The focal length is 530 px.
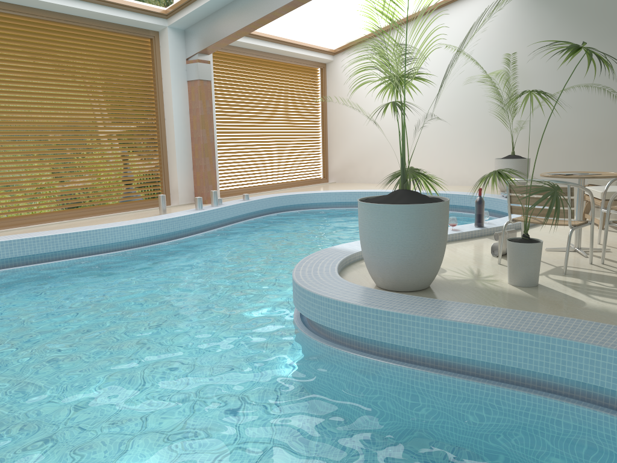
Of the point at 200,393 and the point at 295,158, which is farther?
the point at 295,158

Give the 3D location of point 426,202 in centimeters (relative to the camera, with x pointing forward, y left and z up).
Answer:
(370, -81, 20)

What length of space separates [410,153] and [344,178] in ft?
6.32

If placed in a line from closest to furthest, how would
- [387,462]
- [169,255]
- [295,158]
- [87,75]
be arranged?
[387,462] → [169,255] → [87,75] → [295,158]

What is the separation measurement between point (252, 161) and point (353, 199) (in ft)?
8.68

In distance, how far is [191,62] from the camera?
30.8ft

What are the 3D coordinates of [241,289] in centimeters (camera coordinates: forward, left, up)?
(494, 62, -54)

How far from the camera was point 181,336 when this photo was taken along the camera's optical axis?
3.79 metres

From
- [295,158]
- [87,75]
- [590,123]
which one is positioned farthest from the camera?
[295,158]

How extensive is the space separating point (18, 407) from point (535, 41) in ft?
36.3

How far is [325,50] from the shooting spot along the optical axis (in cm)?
1287

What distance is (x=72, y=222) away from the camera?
779cm

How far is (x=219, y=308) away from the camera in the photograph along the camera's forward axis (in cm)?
440

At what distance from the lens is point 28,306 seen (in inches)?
181

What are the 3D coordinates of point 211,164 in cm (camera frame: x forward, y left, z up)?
(974, 176, 122)

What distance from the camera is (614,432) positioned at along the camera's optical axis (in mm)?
2421

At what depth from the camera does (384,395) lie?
2825 millimetres

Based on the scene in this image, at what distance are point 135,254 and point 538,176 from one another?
328 inches

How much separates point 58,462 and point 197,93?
7.95 meters

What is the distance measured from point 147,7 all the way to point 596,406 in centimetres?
842

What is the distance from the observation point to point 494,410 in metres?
2.65

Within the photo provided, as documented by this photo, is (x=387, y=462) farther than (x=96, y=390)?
No

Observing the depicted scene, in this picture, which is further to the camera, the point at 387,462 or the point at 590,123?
the point at 590,123
